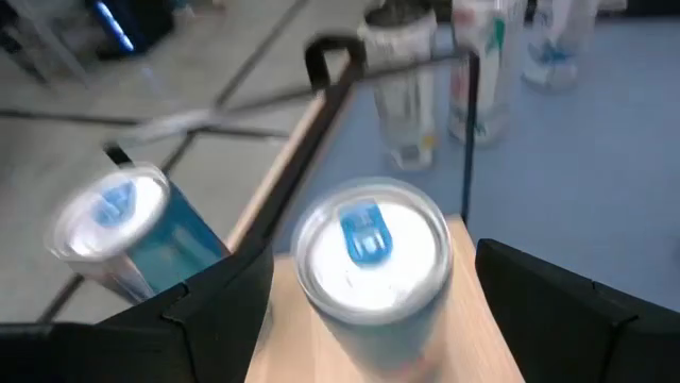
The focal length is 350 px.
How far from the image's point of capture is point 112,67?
305.1 centimetres

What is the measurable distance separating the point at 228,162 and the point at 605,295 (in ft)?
6.26

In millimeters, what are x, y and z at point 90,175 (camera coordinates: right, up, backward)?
(-1475, 118, -1990)

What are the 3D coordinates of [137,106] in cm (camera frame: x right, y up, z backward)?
(-146.9, 63.0, -243.8)

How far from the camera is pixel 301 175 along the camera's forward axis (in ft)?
1.29

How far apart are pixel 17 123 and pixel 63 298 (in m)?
2.05

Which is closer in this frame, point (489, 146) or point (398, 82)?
point (398, 82)

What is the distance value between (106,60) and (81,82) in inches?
13.10

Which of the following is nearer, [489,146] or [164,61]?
[489,146]

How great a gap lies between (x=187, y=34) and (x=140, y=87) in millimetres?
898

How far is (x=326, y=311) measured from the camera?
4.22 inches

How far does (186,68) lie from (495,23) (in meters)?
2.95

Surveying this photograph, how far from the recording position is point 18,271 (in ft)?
5.18

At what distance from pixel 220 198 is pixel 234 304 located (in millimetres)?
1692

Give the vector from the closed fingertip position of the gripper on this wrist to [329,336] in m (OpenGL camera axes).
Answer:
(-0.019, -0.073, -0.115)

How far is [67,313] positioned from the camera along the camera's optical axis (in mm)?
1379

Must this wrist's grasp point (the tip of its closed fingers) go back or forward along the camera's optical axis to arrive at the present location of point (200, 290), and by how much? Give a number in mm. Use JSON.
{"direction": "back", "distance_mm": 39}

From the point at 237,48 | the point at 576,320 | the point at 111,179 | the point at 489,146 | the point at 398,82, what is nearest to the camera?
the point at 576,320

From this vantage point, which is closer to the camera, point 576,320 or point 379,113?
point 576,320

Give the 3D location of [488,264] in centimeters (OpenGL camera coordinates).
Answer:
(4.2, -2.0, -9.9)

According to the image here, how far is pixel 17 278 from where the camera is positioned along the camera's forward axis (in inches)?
61.21

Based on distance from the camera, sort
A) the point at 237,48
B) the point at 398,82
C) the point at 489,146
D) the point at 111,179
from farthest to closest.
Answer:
1. the point at 237,48
2. the point at 489,146
3. the point at 398,82
4. the point at 111,179

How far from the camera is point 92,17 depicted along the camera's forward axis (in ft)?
8.76

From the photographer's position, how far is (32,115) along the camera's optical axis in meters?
2.74

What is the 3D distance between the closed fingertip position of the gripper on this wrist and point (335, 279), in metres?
0.01

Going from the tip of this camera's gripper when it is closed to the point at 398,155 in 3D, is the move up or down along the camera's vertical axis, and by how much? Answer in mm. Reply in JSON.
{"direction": "up", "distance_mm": 60}

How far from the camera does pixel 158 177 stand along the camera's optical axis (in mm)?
158
